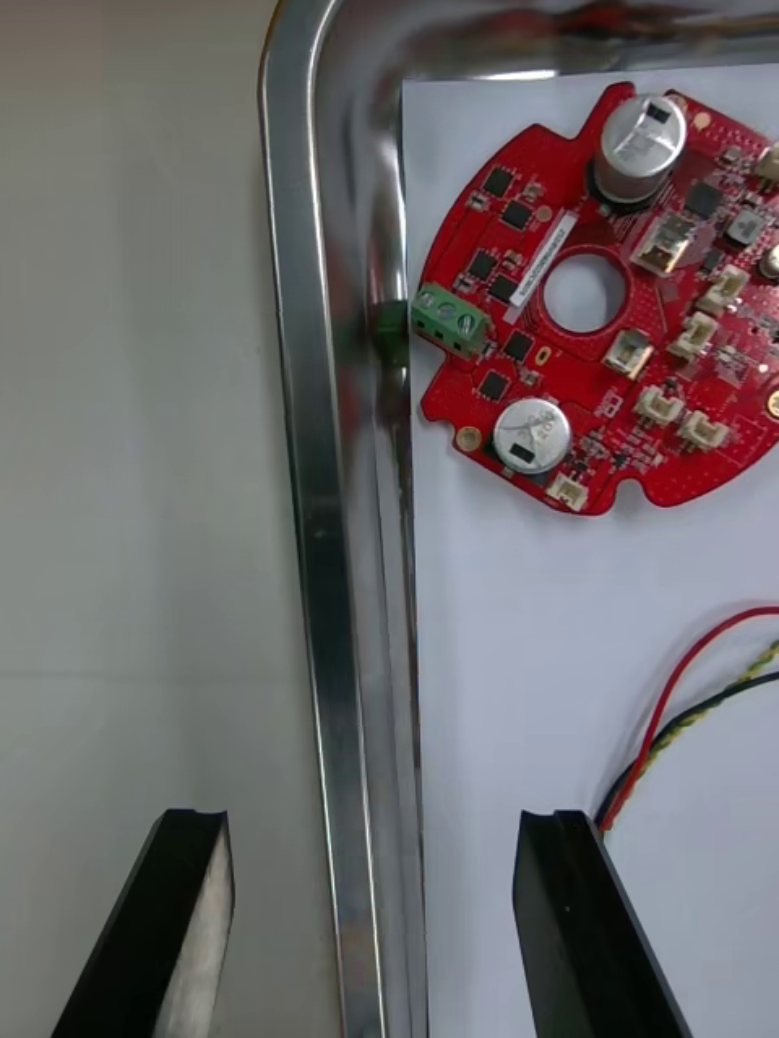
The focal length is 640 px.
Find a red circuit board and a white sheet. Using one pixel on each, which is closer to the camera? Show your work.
Red circuit board: at (739, 373), depth ≈ 14.0 cm
White sheet: at (536, 657), depth ≈ 16.8 cm
Depths: 14.0 < 16.8
Closer to the camera: red circuit board
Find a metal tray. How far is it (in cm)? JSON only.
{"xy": [328, 91], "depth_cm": 12.7}
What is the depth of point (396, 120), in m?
0.148
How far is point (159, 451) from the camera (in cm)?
16.7
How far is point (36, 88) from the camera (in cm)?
15.2
